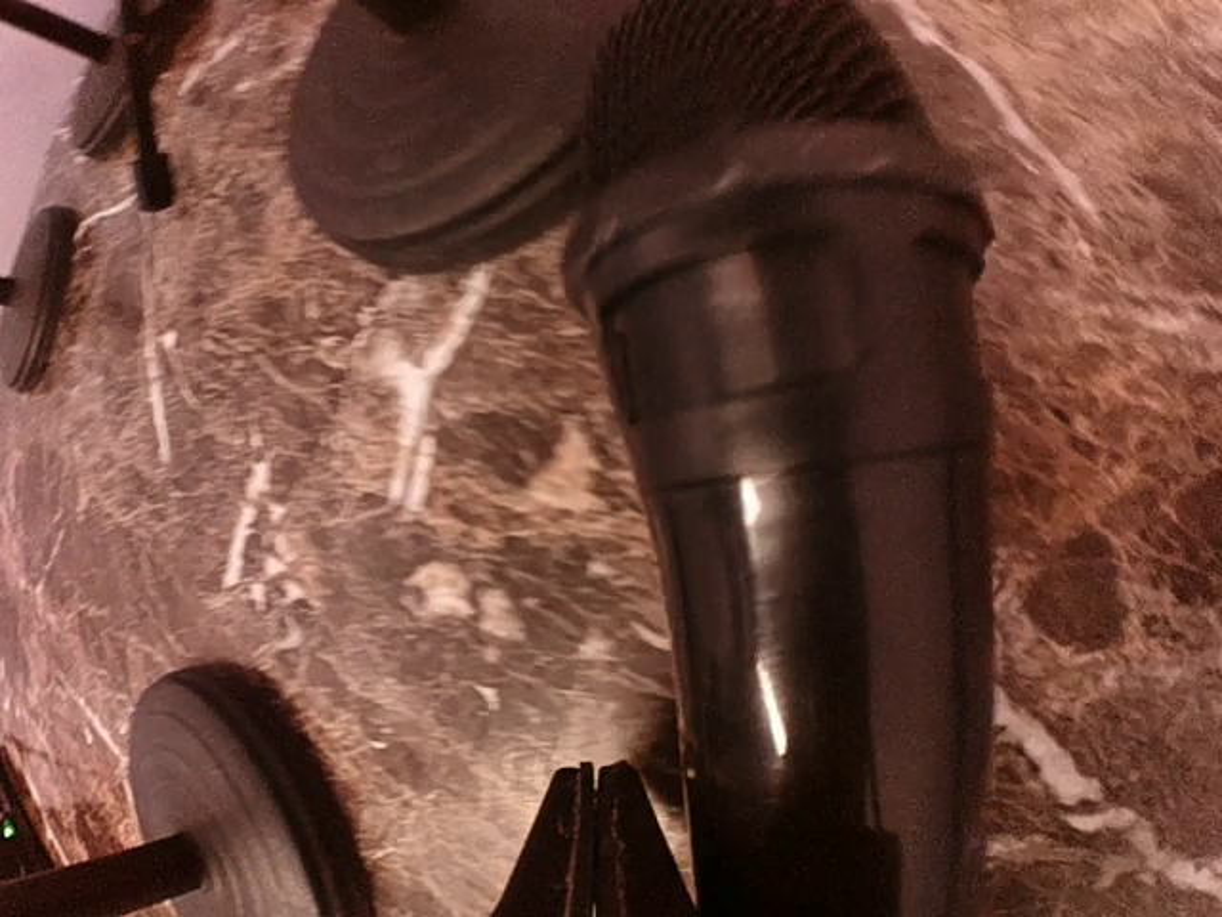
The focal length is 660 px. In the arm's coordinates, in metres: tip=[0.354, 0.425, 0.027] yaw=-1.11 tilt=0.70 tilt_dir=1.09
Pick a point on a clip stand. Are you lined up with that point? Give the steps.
Clip stand: pixel (249, 826)
Where the gripper would land if lowered vertically: (624, 769)
Error right in the image ≈ -0.090 m
Error up in the image ≈ -0.032 m
Image right, in the arm's axes = (cos(yaw), sin(yaw)) = (cos(-1.11), sin(-1.11)) = (0.445, -0.896)
Image up, in the arm's axes = (-sin(yaw), cos(yaw)) = (0.896, 0.445)
Move = error right · image right + error up · image up = -0.090 · (0.445, -0.896) + (-0.032) · (0.896, 0.445) = (-0.069, 0.066) m
Target = tip + move = (0.354, 0.425) + (-0.069, 0.066) = (0.285, 0.491) m
Distance to move = √((-0.069)² + 0.066²) = 0.095 m
Lined up (within 0.02 m)? 0.095 ≥ 0.02, so no
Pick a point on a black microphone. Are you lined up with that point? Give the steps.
Black microphone: pixel (774, 256)
Where the gripper would land if lowered vertically: (624, 769)
Error right in the image ≈ 0.035 m
Error up in the image ≈ 0.065 m
Image right, in the arm's axes = (cos(yaw), sin(yaw)) = (cos(-1.11), sin(-1.11)) = (0.445, -0.896)
Image up, in the arm's axes = (-sin(yaw), cos(yaw)) = (0.896, 0.445)
Move = error right · image right + error up · image up = 0.035 · (0.445, -0.896) + 0.065 · (0.896, 0.445) = (0.074, -0.002) m
Target = tip + move = (0.354, 0.425) + (0.074, -0.002) = (0.428, 0.423) m
Distance to move = √(0.074² + (-0.002)²) = 0.074 m
Lined up (within 0.02 m)? 0.074 ≥ 0.02, so no
